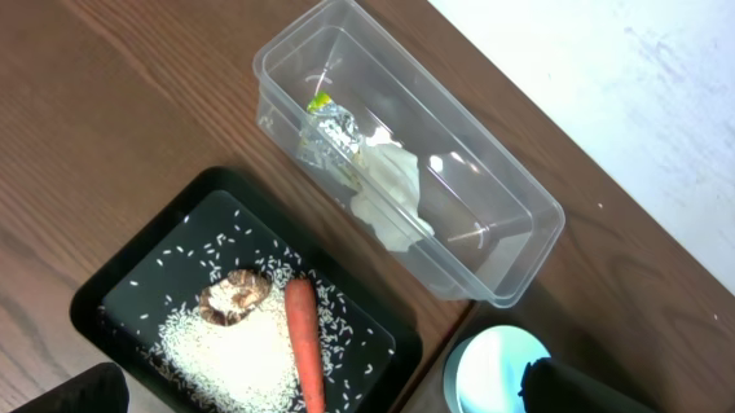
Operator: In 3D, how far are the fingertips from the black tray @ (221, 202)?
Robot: 344 millimeters
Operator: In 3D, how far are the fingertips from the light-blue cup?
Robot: 409 millimeters
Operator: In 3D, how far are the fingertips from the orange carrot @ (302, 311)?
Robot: 296 millimeters
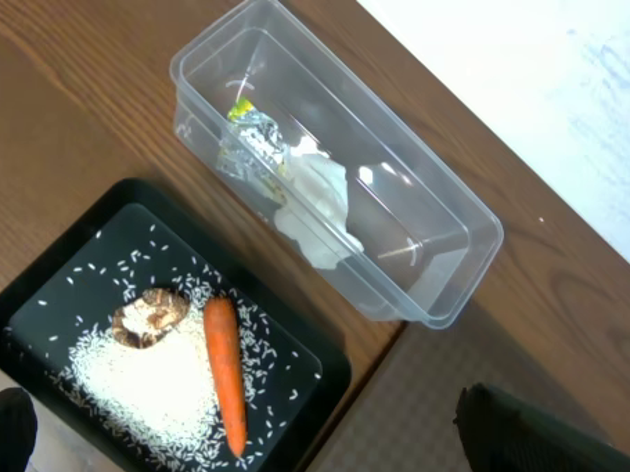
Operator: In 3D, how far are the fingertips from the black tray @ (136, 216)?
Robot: 344 millimeters
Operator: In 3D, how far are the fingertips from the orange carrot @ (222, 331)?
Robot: 296 millimeters
